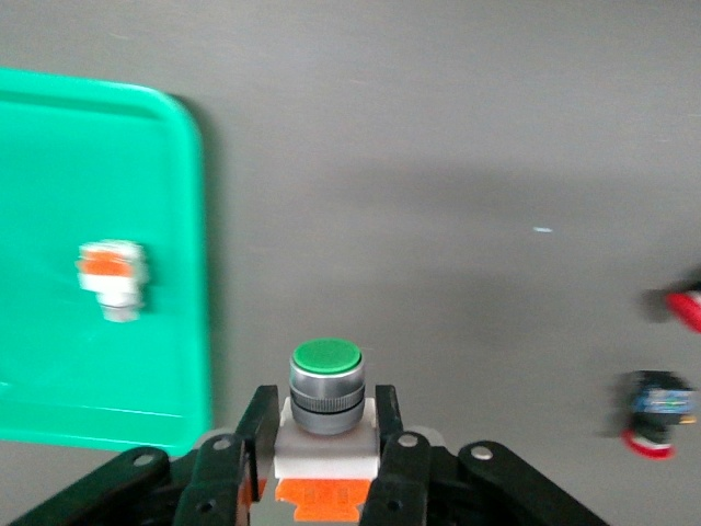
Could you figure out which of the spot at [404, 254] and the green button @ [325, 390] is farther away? The spot at [404, 254].
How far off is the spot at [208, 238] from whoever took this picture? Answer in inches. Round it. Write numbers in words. Fourteen inches.
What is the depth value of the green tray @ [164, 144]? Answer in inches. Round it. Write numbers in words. Thirteen inches.
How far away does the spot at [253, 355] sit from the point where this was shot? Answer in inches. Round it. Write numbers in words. Fifteen inches.
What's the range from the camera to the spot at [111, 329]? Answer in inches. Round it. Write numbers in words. Fifteen inches.
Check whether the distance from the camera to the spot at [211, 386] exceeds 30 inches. Nope.
